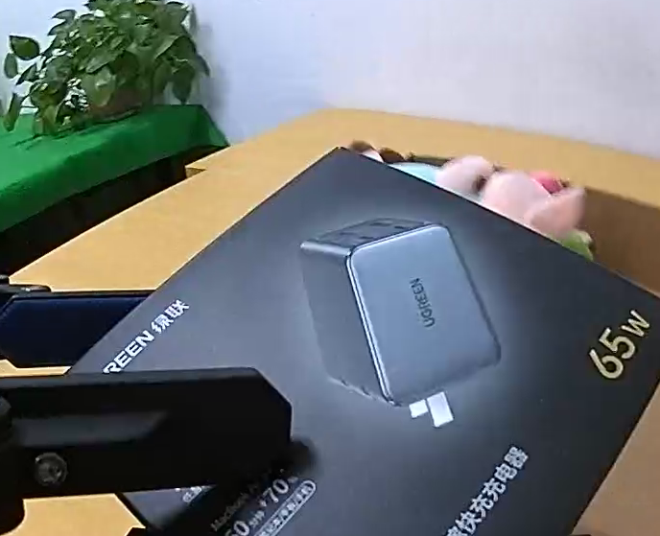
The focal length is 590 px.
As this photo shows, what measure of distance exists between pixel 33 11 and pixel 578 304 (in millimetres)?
1946

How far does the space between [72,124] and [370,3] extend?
0.755 metres

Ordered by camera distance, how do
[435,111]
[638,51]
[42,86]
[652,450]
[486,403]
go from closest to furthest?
1. [486,403]
2. [652,450]
3. [638,51]
4. [435,111]
5. [42,86]

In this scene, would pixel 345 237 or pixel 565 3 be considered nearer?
pixel 345 237

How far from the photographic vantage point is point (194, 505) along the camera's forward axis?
9.7 centimetres

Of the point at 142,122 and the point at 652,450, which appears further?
the point at 142,122

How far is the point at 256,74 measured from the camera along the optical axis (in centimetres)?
123.8

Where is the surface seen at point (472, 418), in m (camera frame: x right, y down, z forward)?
(0.024, 0.025, 0.096)

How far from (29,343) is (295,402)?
75 millimetres

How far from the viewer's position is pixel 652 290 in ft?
1.555

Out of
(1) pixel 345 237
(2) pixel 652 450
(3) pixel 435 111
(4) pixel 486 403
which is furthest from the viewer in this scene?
(3) pixel 435 111

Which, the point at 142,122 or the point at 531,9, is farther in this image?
the point at 142,122

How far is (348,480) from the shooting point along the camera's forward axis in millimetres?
94

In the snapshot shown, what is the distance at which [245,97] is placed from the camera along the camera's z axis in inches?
50.41

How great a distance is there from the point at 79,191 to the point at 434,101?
71.3cm

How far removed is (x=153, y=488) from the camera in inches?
3.18

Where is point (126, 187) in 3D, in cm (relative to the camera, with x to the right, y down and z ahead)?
(-45.2, -19.1, 126.4)

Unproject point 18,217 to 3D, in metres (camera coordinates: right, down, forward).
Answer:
(-0.591, -0.118, 1.022)

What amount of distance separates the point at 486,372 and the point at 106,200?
4.110ft

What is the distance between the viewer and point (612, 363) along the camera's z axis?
10.0 cm

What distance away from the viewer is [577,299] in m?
0.109

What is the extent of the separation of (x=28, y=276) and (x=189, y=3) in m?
0.882

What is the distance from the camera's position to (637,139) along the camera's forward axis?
858 millimetres
